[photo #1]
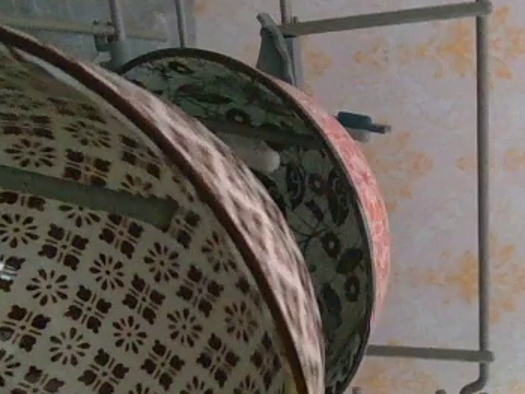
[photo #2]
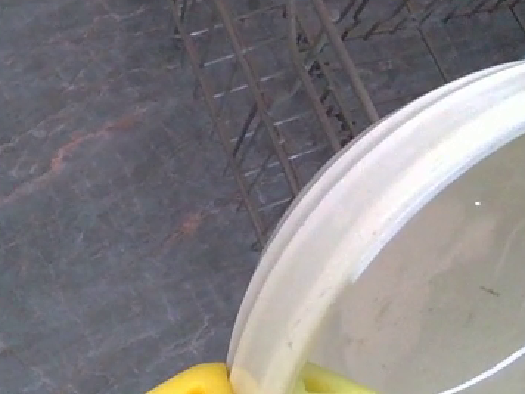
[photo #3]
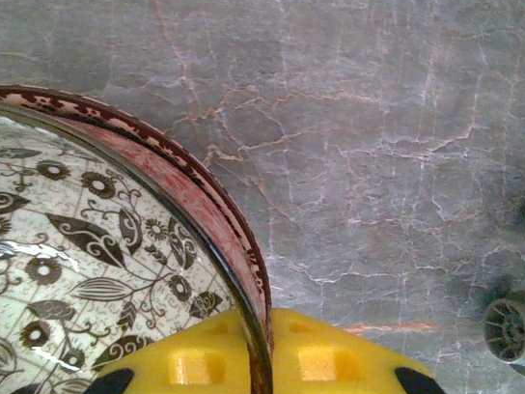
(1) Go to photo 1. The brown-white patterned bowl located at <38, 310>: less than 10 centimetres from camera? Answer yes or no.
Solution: No.
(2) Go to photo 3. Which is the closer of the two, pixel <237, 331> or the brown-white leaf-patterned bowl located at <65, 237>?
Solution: pixel <237, 331>
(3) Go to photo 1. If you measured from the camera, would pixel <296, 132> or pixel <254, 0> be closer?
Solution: pixel <296, 132>
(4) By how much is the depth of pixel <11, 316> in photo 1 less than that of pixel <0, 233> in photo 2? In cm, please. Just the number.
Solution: 26
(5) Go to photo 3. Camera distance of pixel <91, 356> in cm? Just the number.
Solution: 13
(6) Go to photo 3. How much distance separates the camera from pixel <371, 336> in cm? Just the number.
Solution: 19
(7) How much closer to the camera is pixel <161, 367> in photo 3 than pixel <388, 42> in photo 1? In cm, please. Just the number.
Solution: 30
